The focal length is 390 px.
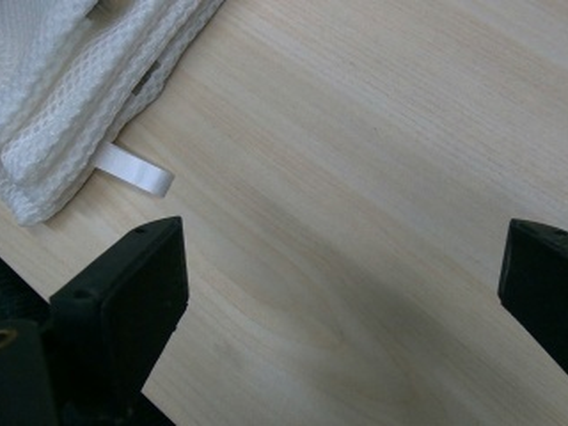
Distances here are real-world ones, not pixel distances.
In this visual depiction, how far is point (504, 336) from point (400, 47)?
0.365ft

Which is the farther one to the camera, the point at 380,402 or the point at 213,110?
the point at 213,110

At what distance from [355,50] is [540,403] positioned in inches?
5.52

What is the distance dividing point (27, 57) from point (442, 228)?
0.169 m

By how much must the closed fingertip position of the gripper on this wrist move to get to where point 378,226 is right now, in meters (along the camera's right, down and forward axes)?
(0.019, -0.002, 0.027)

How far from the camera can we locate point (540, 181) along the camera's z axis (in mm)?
129

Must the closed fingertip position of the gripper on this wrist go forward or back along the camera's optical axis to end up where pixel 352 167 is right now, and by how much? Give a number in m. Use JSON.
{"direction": "forward", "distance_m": 0.031}

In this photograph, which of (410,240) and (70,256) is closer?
(410,240)

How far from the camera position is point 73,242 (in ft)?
0.535

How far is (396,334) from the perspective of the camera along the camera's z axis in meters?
0.133

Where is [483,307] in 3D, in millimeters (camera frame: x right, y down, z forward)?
(69, 33, 128)

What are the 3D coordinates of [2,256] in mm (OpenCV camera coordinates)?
(-118, 18, 170)

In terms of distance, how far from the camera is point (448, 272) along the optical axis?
13.2cm

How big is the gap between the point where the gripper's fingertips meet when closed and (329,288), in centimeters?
3.4

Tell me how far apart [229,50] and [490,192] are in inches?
4.53

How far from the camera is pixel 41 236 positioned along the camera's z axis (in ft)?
0.547

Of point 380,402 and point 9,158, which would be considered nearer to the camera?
point 380,402

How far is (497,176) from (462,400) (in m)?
0.078

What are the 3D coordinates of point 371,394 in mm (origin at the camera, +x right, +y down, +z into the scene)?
(31, 63, 132)

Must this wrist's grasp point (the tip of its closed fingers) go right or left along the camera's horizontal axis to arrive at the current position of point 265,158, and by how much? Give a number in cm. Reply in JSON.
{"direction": "left", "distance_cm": 2.3}

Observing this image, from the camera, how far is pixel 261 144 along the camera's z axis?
5.92 inches

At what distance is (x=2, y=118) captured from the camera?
155 mm

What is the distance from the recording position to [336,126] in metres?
0.146

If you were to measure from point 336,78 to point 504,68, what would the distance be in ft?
0.204

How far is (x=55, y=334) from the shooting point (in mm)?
64
